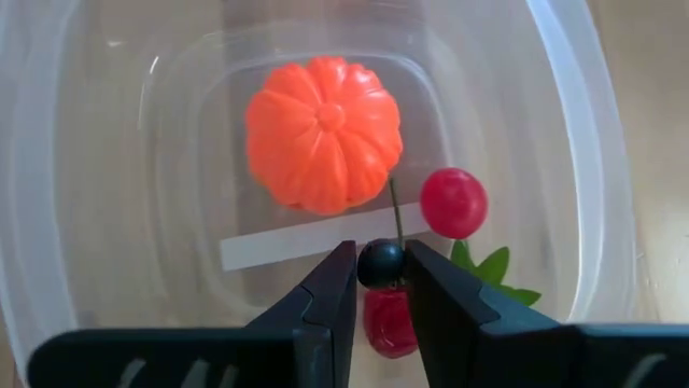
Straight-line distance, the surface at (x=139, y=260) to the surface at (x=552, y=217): 17 cm.
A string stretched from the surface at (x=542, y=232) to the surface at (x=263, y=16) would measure 15 cm.
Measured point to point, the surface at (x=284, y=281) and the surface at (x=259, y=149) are 6 cm apart.
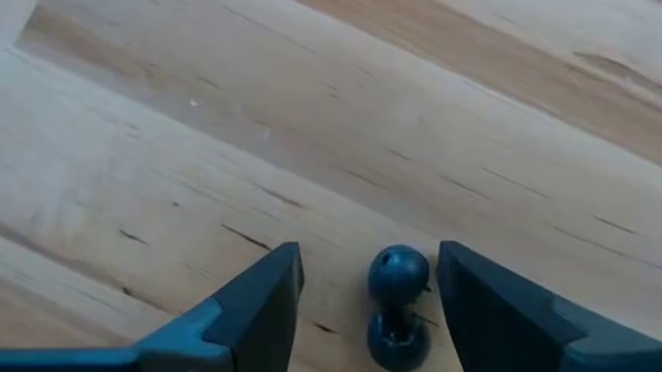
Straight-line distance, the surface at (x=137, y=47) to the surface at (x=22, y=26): 3 cm.
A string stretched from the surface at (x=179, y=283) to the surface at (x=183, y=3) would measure 8 cm.
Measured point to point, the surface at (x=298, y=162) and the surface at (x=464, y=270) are 5 cm apart.
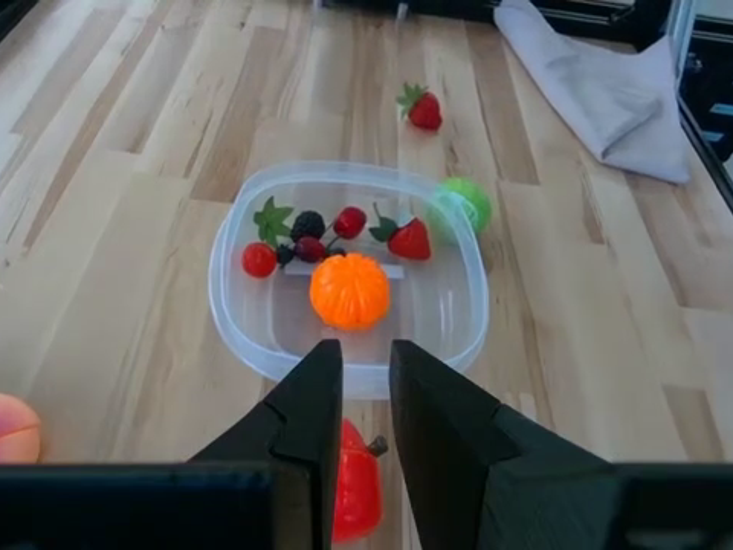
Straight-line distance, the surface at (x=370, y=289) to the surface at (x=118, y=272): 17 cm.
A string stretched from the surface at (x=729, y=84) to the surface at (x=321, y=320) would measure 70 cm.
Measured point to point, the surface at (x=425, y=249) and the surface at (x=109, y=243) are 23 cm apart.
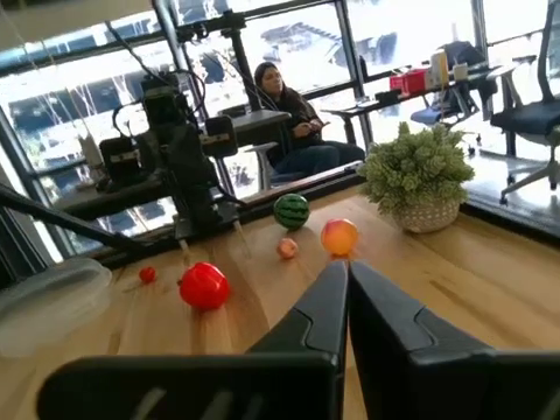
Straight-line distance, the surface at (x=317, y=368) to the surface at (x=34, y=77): 396 cm.
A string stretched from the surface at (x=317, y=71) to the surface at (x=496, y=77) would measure 159 cm.
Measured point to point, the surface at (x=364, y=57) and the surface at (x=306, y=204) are 350 cm apart.
